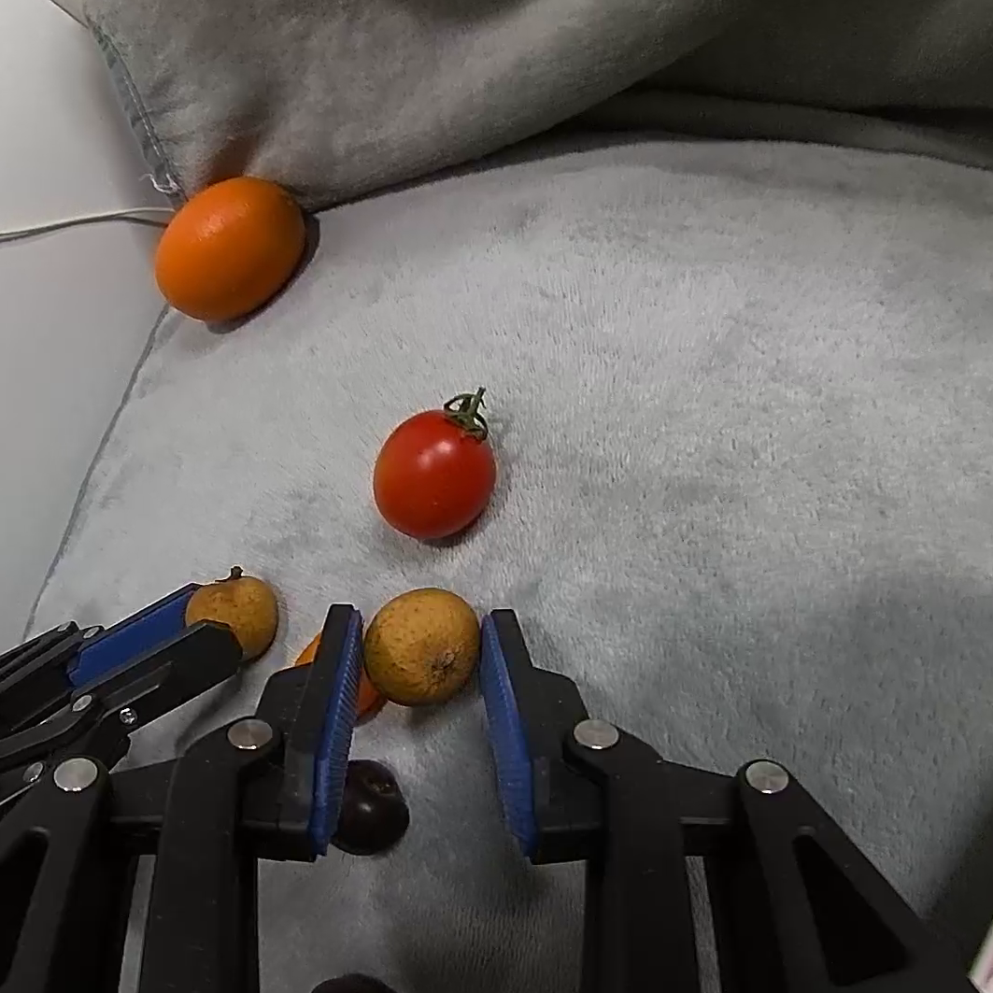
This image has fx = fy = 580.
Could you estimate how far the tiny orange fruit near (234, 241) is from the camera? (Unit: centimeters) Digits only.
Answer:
22.8
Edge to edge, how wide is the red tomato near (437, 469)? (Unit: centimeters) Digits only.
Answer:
3.0
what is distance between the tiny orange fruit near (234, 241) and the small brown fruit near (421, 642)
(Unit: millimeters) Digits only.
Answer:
192
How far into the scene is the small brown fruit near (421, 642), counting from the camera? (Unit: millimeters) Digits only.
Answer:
124
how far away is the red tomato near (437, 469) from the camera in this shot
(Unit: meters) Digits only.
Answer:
0.137
